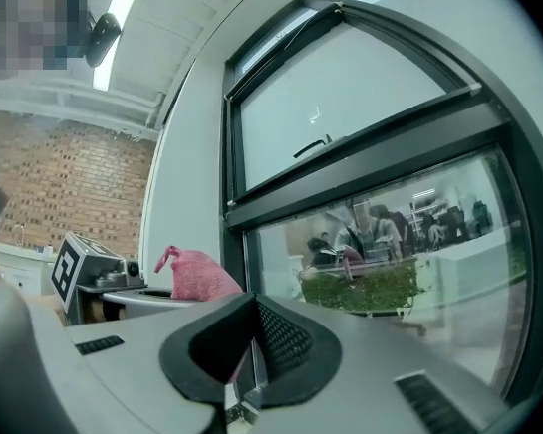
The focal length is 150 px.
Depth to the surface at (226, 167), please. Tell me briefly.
It's 24.8 inches away.
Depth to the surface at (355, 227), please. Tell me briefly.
It's 15.3 inches away.
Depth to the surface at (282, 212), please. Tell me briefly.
It's 17.4 inches away.
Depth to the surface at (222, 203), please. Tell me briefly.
It's 23.2 inches away.
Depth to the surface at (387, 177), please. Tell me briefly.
It's 11.2 inches away.
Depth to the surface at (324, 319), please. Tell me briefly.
It's 2.6 inches away.
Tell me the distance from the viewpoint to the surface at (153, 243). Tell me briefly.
I'd say 14.4 inches.
